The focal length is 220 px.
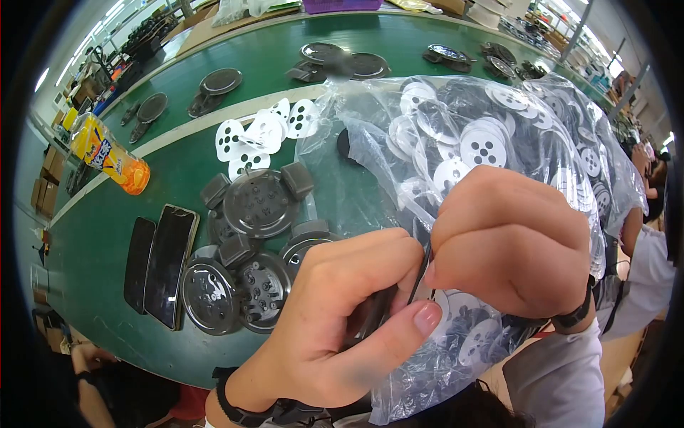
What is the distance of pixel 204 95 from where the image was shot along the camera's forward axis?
0.314 m

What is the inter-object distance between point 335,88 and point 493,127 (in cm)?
21.9

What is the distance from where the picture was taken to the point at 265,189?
24.5 cm

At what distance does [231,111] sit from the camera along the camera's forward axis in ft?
1.008

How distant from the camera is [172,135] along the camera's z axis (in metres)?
0.296

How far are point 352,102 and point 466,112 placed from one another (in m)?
0.157

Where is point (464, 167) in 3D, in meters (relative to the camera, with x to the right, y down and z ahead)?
(0.135, -0.050, 0.229)

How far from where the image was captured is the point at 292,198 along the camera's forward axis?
0.245 meters

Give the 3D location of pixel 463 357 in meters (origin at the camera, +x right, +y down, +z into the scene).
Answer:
(0.125, 0.160, 0.175)

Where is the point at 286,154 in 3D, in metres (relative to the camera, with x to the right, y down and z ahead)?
(-0.083, -0.075, 0.278)

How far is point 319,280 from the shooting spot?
0.269ft

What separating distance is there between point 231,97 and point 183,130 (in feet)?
0.372

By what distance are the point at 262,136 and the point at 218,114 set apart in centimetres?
12.4

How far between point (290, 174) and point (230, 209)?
8.1 cm

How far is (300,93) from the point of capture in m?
0.319

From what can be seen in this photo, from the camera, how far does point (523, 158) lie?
21.3 centimetres

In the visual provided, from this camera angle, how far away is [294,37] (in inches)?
23.38
